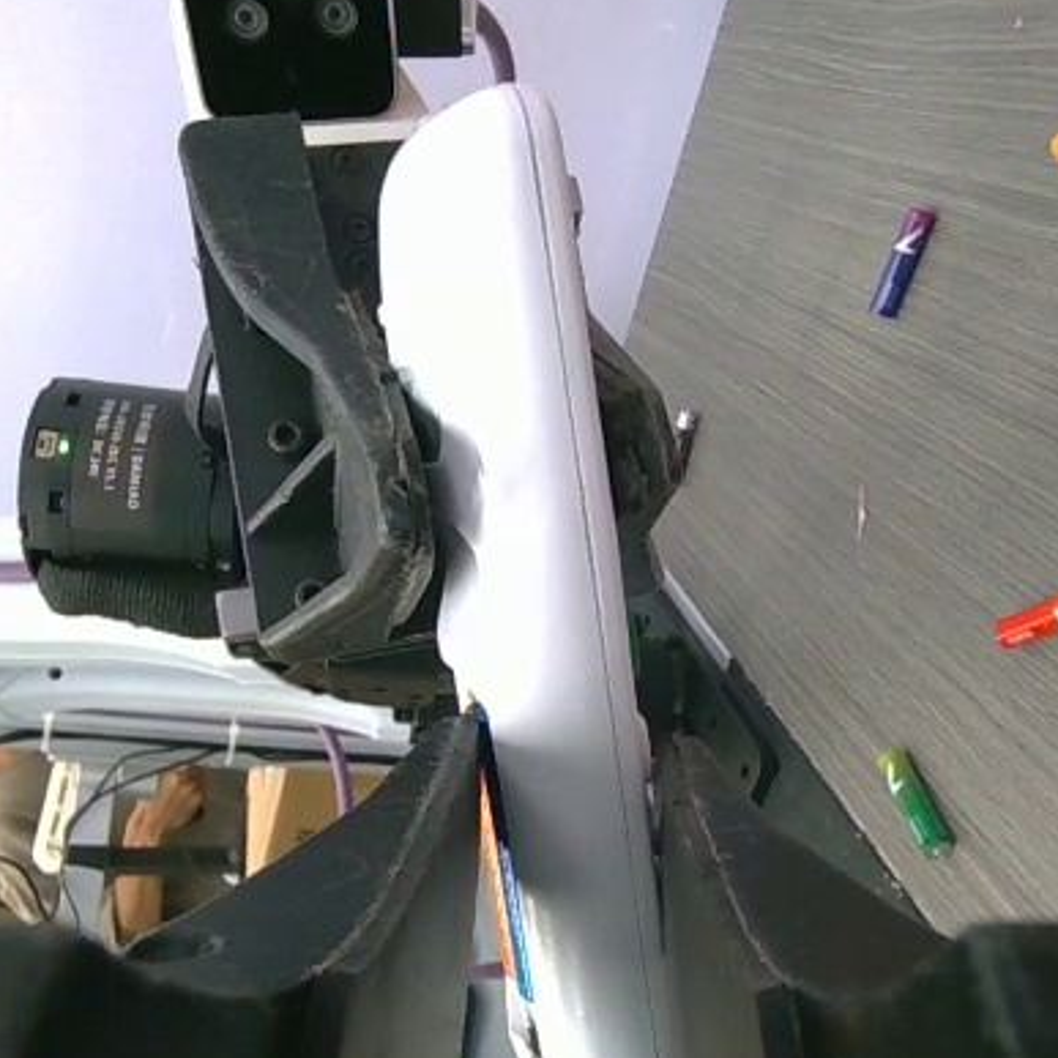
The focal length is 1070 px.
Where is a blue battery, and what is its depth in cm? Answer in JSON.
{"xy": [917, 231], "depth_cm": 41.4}
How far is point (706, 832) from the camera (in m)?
0.101
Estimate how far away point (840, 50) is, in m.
0.495
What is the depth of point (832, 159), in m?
0.488
